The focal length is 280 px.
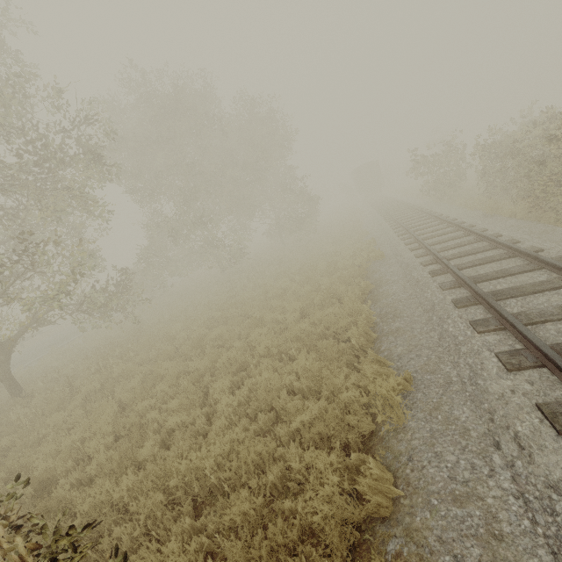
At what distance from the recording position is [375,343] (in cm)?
624

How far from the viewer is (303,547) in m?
3.09

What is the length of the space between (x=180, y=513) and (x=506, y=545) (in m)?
3.98

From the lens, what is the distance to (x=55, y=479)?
18.8 ft

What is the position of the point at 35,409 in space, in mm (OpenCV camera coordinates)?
(-7588, 3977, 8688)

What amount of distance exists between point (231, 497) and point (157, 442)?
260 cm

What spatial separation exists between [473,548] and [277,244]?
2898cm

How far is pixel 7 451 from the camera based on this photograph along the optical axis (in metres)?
7.88

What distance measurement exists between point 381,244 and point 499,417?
440 inches

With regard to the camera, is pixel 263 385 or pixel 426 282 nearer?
pixel 263 385

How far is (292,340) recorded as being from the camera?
7.78 m

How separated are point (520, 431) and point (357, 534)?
2.15m

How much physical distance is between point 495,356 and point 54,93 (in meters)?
13.3

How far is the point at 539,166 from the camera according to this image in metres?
9.55

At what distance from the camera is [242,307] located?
11.6 meters

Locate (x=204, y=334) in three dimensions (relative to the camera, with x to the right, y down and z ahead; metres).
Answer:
(-2.99, 2.07, 10.93)

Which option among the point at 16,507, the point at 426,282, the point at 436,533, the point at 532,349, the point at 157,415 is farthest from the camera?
the point at 426,282

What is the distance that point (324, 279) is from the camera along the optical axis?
11820mm

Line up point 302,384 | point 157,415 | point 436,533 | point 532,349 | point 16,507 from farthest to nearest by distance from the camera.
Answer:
1. point 157,415
2. point 302,384
3. point 532,349
4. point 16,507
5. point 436,533

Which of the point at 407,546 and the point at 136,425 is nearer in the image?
the point at 407,546

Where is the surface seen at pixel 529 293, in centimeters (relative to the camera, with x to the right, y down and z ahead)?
(468, 24, 530)

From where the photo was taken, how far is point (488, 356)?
13.8 feet

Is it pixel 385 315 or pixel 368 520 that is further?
pixel 385 315
